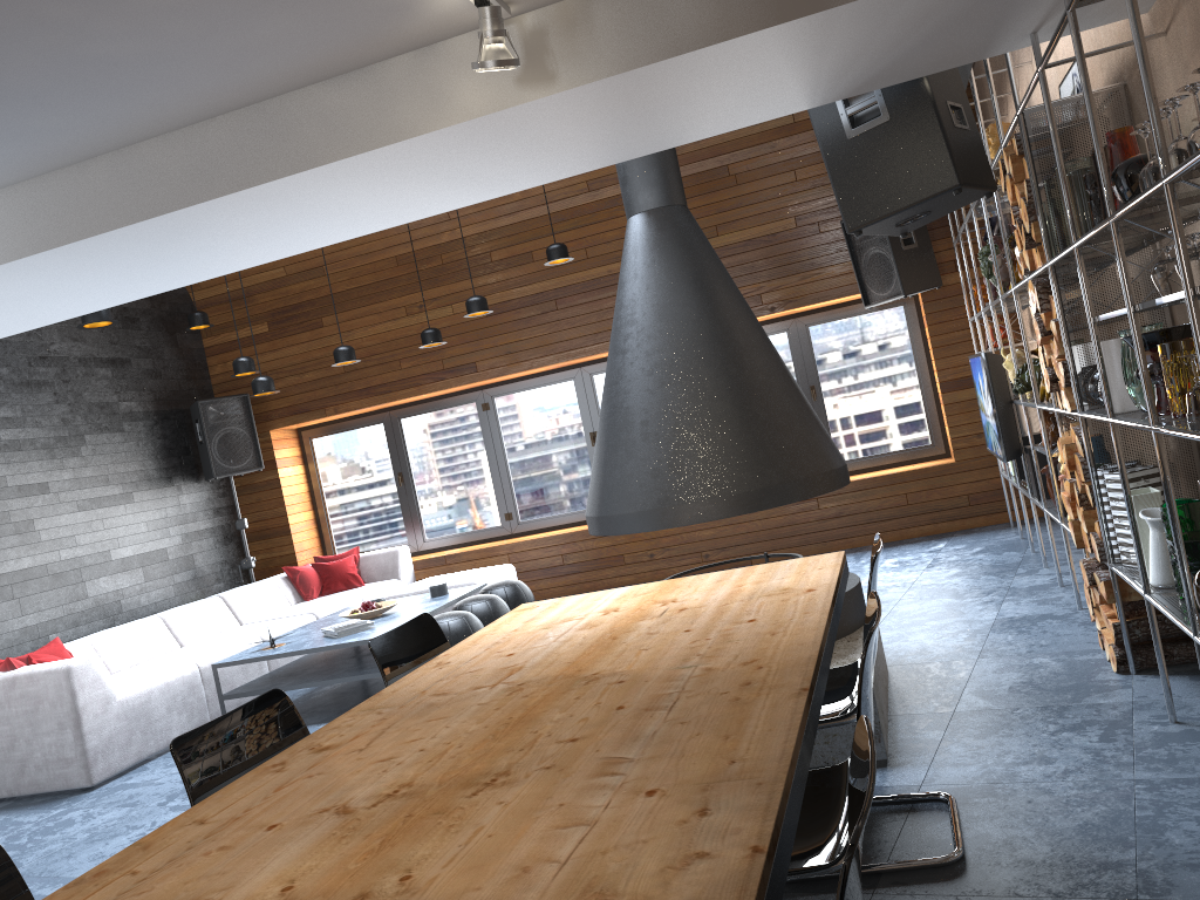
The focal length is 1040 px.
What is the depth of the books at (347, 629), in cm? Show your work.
Edges: (323, 634), (373, 620)
True size ≈ 30.7 cm
Size in pixels = √((373 - 323)² + (634 - 620)²) = 52 px
Depth = focal length × true size / size in pixels = 1040 × 30.7 / 52 = 614.0 cm
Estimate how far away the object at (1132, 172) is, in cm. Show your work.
Edges: (1115, 129), (1131, 202)
True size ≈ 21.1 cm
Size in pixels = √((1131 - 1115)² + (202 - 129)²) = 75 px
Depth = focal length × true size / size in pixels = 1040 × 21.1 / 75 = 292.6 cm
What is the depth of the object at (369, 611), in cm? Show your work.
Edges: (339, 616), (397, 602)
True size ≈ 38.1 cm
Size in pixels = √((397 - 339)² + (616 - 602)²) = 60 px
Depth = focal length × true size / size in pixels = 1040 × 38.1 / 60 = 660.4 cm
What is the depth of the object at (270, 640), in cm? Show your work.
Edges: (255, 645), (270, 630)
True size ≈ 12.8 cm
Size in pixels = √((270 - 255)² + (645 - 630)²) = 21 px
Depth = focal length × true size / size in pixels = 1040 × 12.8 / 21 = 633.9 cm
